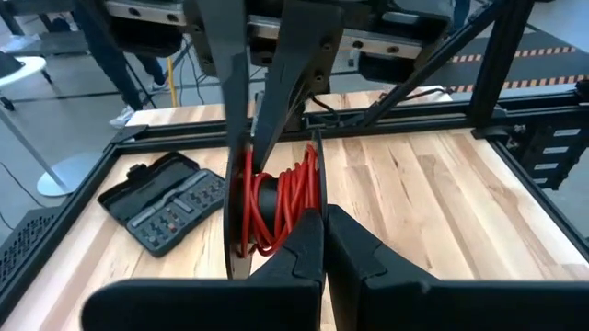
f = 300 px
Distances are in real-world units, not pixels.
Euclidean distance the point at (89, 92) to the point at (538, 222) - 324 cm
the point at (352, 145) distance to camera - 57 cm
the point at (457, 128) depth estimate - 58 cm
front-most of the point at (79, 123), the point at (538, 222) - the point at (538, 222)
